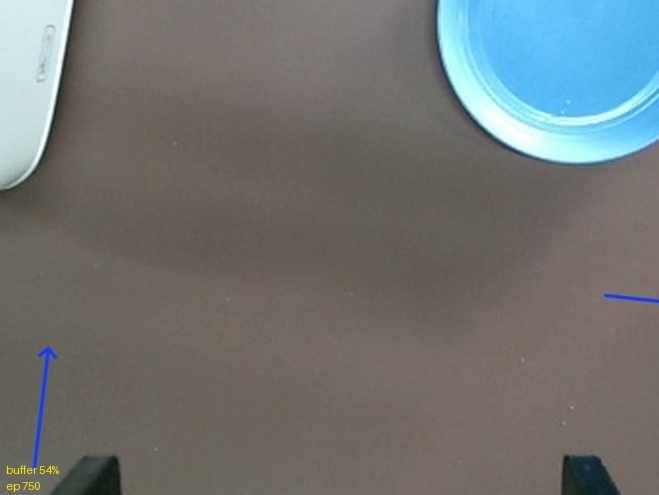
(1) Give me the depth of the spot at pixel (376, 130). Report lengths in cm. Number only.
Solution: 53.6
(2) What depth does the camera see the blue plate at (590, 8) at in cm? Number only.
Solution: 48.9
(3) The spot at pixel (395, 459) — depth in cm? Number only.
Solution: 63.4
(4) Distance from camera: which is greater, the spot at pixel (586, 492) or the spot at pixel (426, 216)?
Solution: spot at pixel (426, 216)
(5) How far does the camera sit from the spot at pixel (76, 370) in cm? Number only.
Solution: 62.4
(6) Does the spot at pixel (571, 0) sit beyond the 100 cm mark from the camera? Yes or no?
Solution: no
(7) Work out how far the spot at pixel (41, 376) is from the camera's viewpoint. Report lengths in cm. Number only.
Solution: 62.8
